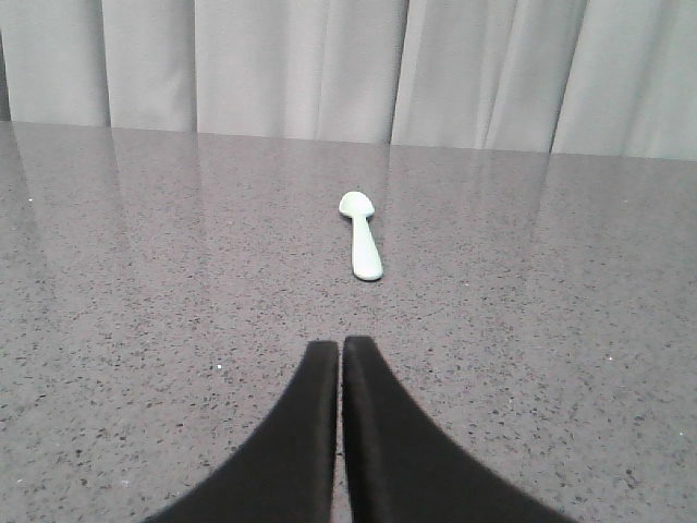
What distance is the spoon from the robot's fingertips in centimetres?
38.5 centimetres
